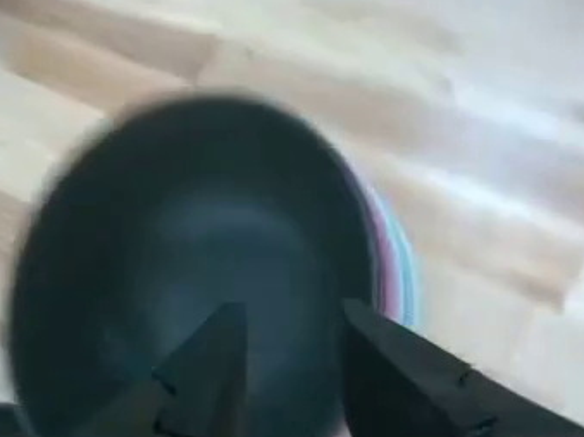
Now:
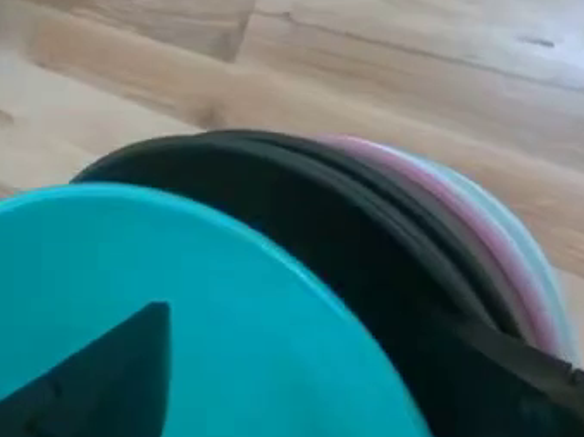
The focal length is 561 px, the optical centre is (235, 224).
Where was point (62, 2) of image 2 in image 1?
[48, 23]
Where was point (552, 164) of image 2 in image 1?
[446, 178]
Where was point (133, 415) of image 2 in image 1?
on the gripper
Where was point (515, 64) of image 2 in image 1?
[423, 100]
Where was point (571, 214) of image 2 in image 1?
[459, 218]
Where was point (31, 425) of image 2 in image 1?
on the gripper
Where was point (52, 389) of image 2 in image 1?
on the gripper
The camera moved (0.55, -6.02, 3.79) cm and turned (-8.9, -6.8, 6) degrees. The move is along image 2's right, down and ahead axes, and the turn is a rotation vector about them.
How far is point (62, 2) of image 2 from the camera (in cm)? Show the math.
Match in image 1: (48, 23)
Lens distortion: small
With the camera's turn undone = (48, 23) rotated by (8.9, 6.8, -6) degrees = (85, -54)
Shift in y = -54 - 2 = -56 px
Pixels from centre = -54 - 224 = -278 px
Depth = (focal length * move down - pixels from centre * move ahead) / shift = (561 * (-6.02) - (-278) * 3.79) / (-56) = (-3377.22 - (-1053.62)) / (-56) = -2323.6 / (-56) = 41.5 cm
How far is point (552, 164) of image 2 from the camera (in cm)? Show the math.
Match in image 1: (446, 178)
Lens distortion: small
With the camera's turn undone = (446, 178) rotated by (8.9, 6.8, -6) degrees = (522, 56)
Shift in y = 56 - 164 = -108 px
Pixels from centre = 56 - 224 = -168 px
Depth = (focal length * move down - pixels from centre * move ahead) / shift = (561 * (-6.02) - (-168) * 3.79) / (-108) = (-3377.22 - (-636.72)) / (-108) = -2740.5 / (-108) = 25.4 cm
